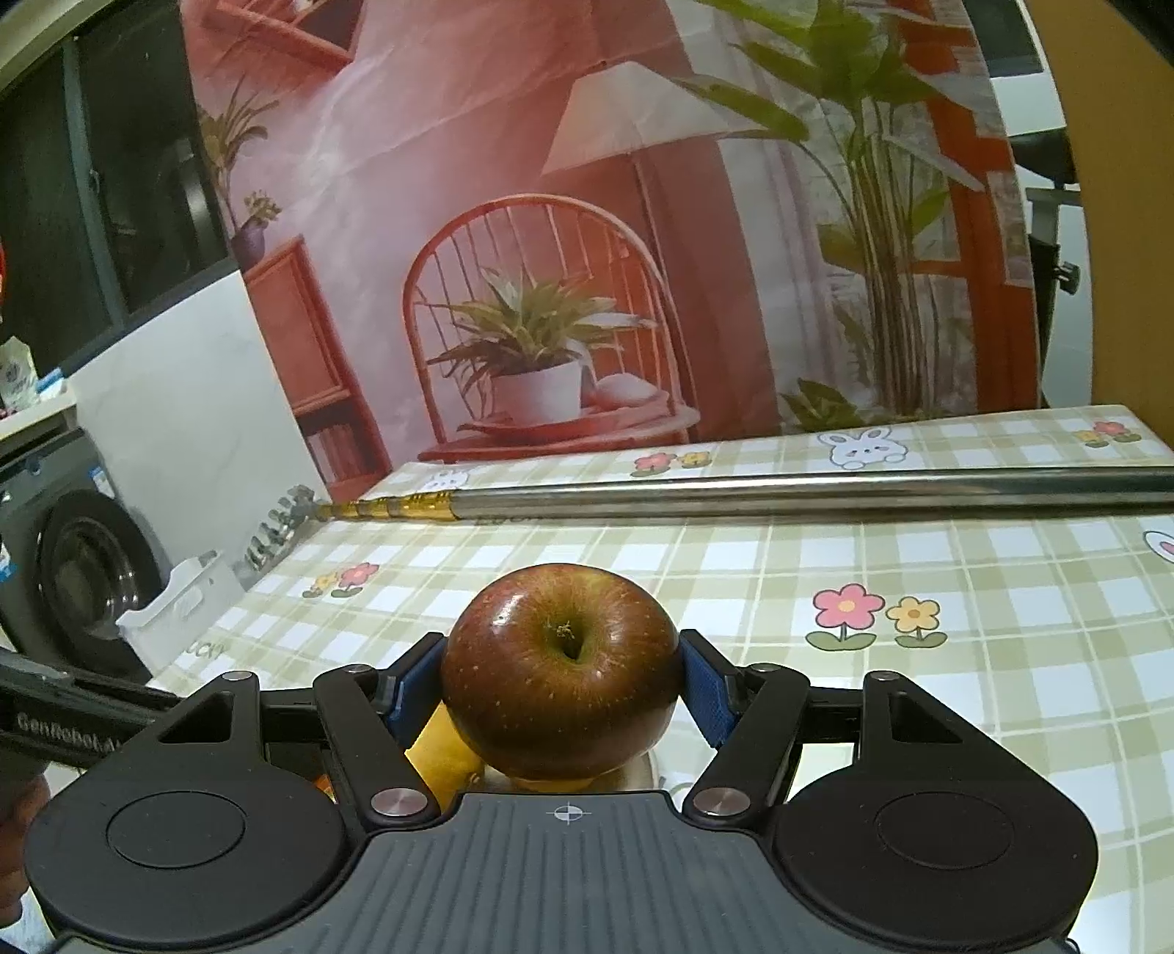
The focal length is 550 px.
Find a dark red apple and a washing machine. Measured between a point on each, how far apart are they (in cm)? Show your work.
Dark red apple: at (560, 671), depth ~ 11.6 cm
Washing machine: at (111, 577), depth ~ 116.1 cm
Difference across the image ~ 129.0 cm
Depth difference = 116.1 - 11.6 = 104.5 cm
Straight-line distance = sqrt(difference across the image**2 + depth difference**2) = sqrt(129.0**2 + 104.5**2) = 166.0 cm
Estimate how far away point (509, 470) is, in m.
0.635
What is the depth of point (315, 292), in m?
0.817
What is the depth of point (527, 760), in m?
0.113
